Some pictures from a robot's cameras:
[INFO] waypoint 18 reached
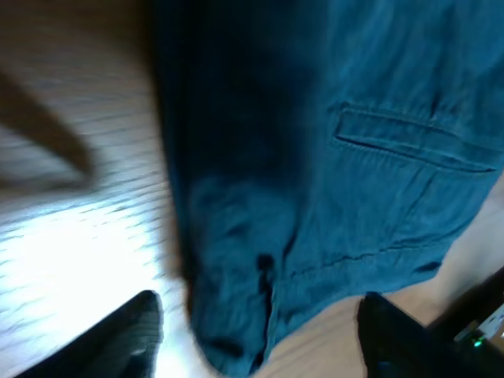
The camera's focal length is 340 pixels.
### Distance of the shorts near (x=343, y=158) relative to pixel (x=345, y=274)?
About 8.0 cm, straight-line.

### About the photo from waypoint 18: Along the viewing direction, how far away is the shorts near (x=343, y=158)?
Depth: 17.1 cm.

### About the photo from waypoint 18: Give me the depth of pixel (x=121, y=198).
Somewhere near 11.6 cm.

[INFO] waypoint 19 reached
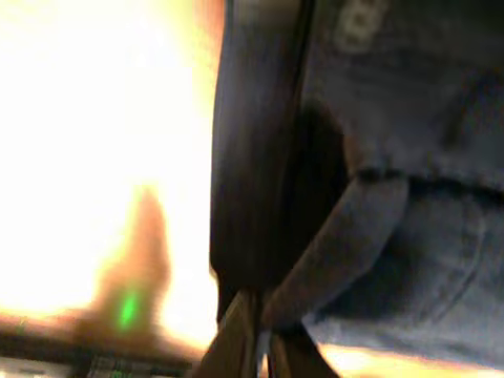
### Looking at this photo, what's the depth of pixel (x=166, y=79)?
Approximately 16.7 cm.

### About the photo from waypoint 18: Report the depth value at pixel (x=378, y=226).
21.0 cm, roughly.

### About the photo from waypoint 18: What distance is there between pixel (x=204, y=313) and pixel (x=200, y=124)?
Roughly 8.5 cm.

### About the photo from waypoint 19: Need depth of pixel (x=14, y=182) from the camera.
Its depth is about 18.7 cm.

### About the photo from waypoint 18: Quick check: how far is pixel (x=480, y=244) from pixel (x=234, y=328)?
Approximately 31.0 cm.

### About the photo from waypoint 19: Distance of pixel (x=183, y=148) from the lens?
Roughly 18.9 cm.

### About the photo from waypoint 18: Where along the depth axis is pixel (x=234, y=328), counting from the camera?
Estimated at 16.8 cm.

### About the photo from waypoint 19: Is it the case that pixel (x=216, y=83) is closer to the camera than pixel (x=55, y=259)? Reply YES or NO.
YES

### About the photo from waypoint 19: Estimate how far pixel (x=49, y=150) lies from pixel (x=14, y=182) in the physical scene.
Straight line: 2.9 cm.

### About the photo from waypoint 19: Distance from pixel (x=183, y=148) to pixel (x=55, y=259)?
About 11.5 cm apart.

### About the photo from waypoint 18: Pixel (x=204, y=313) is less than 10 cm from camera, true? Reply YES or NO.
NO

